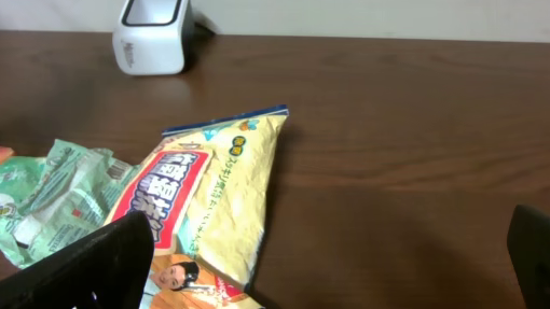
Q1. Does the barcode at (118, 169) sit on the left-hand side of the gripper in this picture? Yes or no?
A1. yes

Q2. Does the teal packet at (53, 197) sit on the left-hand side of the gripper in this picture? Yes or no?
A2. yes

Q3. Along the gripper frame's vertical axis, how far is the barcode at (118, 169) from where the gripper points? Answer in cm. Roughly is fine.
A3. The gripper's vertical error to the barcode at (118, 169), expressed in its own frame, is 9cm down.

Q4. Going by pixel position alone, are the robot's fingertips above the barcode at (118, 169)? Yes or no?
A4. No.

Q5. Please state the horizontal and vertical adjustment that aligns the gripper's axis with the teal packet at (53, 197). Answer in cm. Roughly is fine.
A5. It's 19cm left and 8cm down in the gripper's frame.

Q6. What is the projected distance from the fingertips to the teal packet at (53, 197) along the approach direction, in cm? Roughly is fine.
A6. 12cm or so.

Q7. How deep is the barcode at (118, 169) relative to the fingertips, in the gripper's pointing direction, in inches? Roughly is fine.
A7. 7in or so.

